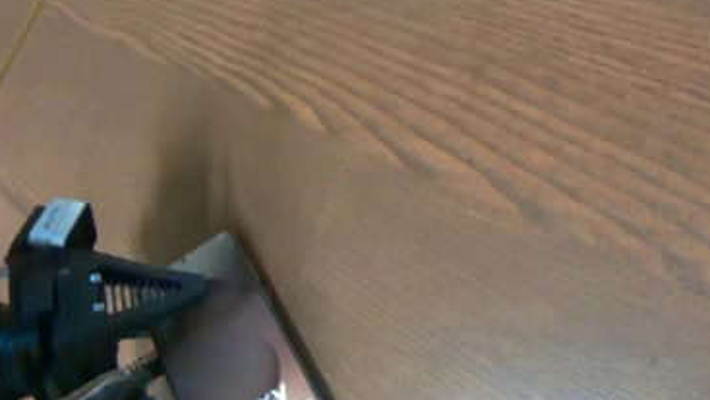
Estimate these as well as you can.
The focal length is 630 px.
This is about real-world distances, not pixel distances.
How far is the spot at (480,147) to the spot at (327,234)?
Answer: Around 0.116 m.
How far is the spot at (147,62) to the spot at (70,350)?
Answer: Around 0.320 m.
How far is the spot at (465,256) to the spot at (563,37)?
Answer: Around 0.137 m.
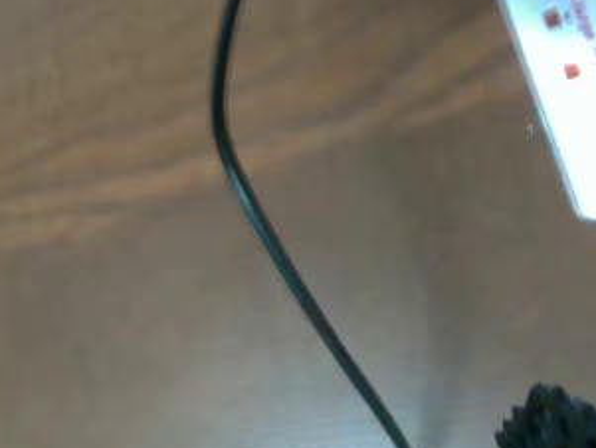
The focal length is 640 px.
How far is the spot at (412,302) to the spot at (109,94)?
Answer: Around 0.198 m.
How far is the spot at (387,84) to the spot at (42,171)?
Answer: Around 0.202 m.
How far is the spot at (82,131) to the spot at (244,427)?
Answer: Around 0.188 m.
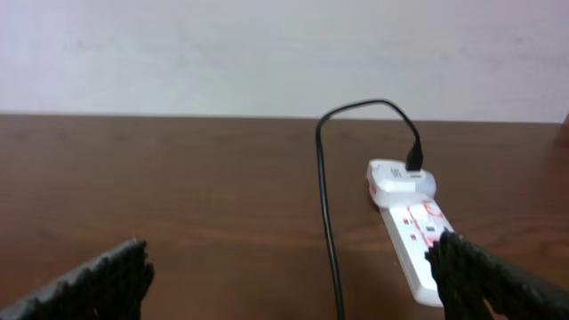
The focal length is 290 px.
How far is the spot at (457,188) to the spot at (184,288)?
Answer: Around 0.380 m.
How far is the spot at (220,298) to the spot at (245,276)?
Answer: Around 0.031 m.
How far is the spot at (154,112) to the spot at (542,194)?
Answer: Around 0.693 m.
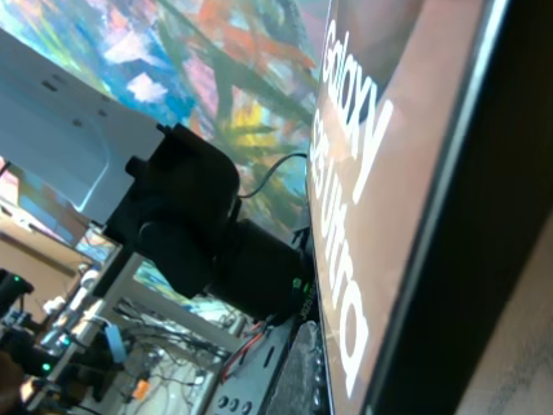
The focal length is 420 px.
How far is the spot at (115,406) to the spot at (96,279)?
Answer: Around 2.712 m.
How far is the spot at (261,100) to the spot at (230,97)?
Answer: Around 0.099 m.
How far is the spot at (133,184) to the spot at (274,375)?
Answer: Around 0.153 m.
